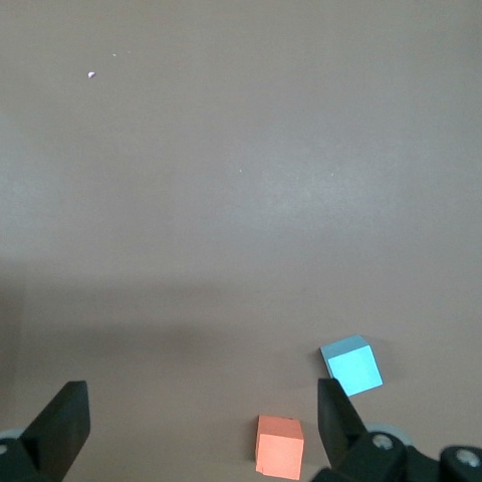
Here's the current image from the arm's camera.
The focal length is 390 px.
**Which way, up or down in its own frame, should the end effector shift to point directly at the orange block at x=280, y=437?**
down

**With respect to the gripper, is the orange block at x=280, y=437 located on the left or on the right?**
right

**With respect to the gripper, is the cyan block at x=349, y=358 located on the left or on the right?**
right

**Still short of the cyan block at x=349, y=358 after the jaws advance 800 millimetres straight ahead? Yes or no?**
no

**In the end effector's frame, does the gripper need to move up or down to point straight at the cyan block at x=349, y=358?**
down

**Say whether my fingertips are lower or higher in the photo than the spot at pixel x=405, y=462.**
higher

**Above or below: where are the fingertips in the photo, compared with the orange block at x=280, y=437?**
above

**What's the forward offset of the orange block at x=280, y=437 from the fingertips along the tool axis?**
35.5 centimetres

